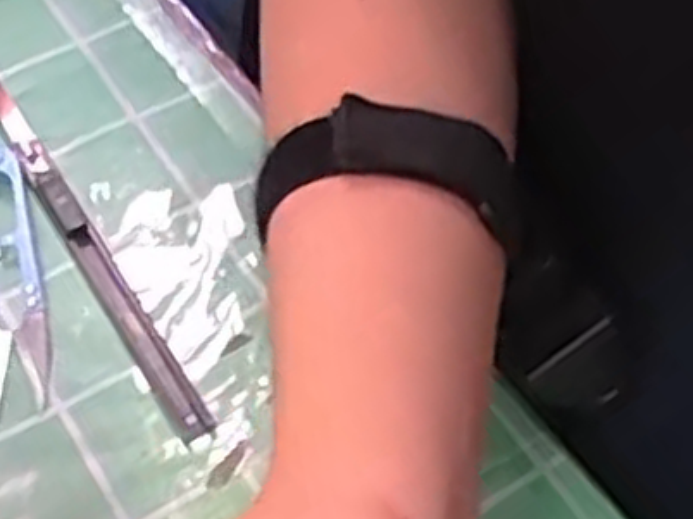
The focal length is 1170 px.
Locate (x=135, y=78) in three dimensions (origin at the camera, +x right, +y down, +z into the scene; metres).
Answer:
(-0.081, -0.069, 0.444)

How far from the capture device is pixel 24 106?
0.433 meters

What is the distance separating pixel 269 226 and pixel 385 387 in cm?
7.4

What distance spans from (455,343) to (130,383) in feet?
0.443

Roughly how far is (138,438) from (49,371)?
0.038 meters

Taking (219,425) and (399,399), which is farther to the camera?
(219,425)

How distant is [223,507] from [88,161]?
0.145m

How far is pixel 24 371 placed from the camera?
1.213 ft

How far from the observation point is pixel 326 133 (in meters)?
0.307

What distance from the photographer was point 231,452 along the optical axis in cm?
35.7

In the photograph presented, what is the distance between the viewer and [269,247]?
0.306 m

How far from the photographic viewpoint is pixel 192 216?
0.410 meters

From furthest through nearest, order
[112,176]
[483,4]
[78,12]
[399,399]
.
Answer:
[78,12] > [112,176] > [483,4] > [399,399]

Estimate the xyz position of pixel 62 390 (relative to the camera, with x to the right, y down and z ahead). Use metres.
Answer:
(-0.090, 0.042, 0.366)

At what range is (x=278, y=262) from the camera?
30.1 centimetres

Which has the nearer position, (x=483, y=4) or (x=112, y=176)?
(x=483, y=4)

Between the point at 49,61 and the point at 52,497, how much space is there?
18.1 centimetres

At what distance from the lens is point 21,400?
1.195 ft

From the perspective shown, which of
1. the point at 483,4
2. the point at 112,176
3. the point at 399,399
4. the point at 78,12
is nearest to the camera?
the point at 399,399

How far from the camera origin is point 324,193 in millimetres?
299

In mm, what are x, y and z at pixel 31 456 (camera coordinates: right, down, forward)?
(-96, 60, 353)
